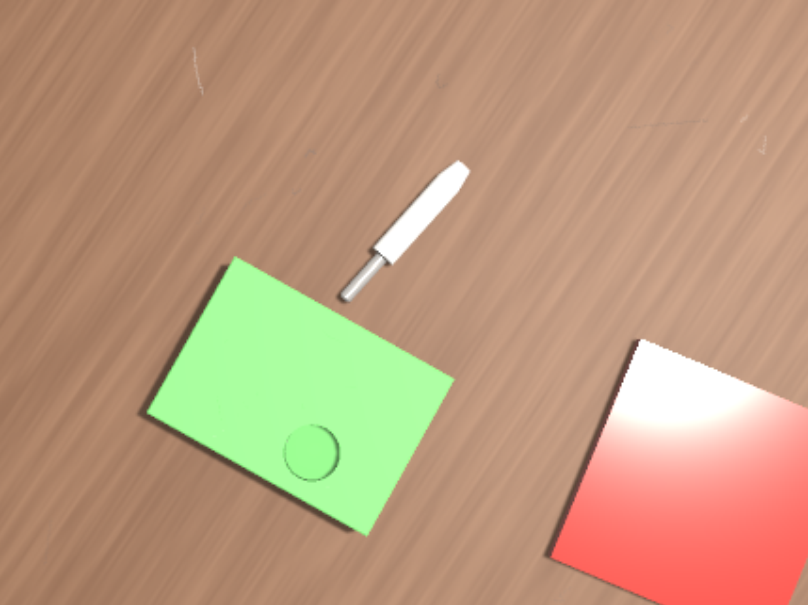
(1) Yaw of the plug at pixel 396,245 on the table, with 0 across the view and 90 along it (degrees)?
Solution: About 48 deg
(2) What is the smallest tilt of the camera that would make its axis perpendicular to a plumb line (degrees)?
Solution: About 86 deg
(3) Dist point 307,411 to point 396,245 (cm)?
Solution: About 6 cm
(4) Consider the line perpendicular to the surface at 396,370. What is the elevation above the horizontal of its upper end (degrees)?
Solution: About 90 deg
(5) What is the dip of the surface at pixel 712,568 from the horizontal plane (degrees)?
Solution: About 0 deg
